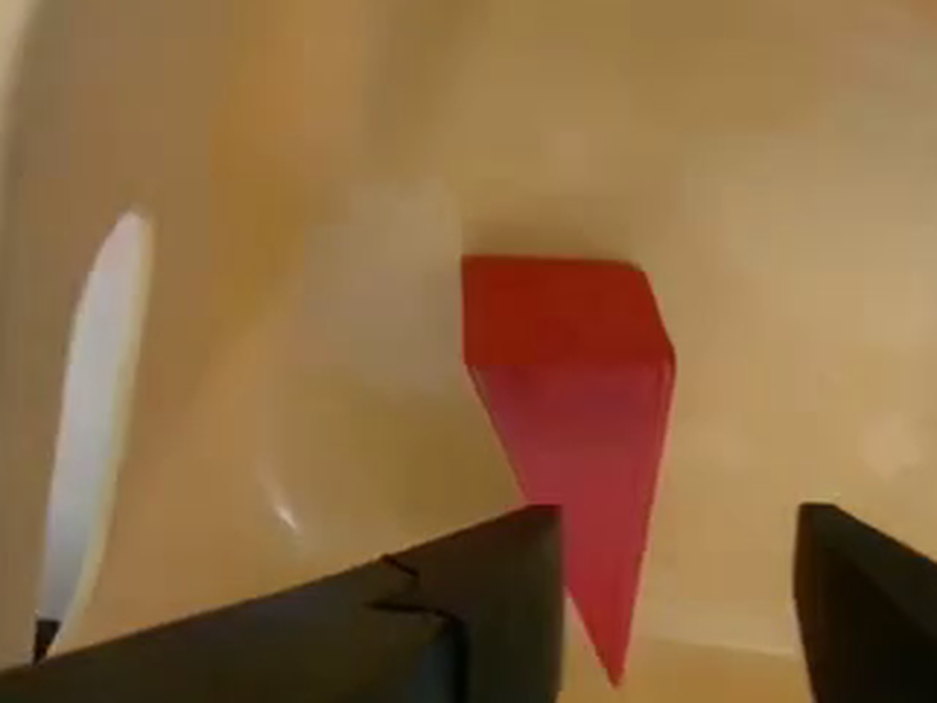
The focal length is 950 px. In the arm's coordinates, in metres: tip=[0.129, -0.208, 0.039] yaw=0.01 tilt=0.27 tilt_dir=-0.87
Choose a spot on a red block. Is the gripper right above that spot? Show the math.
Red block: pixel (570, 421)
Where the gripper would land: (651, 471)
Gap right in the picture ≈ -0.010 m
Gap up in the picture ≈ 0.008 m
Picture right, in the arm's axes = (cos(yaw), sin(yaw)) = (cos(0.01), sin(0.01)) = (1.000, 0.010)
Picture up, in the arm's axes = (-sin(yaw), cos(yaw)) = (-0.010, 1.000)
Move = gap right · picture right + gap up · picture up = -0.010 · (1.000, 0.010) + 0.008 · (-0.010, 1.000) = (-0.010, 0.008) m
New position = tip + move = (0.129, -0.208) + (-0.010, 0.008) = (0.119, -0.200) m
Distance to move = √((-0.010)² + 0.008²) = 0.013 m
Lined up (within 0.02 m)? 0.013 < 0.02, so yes
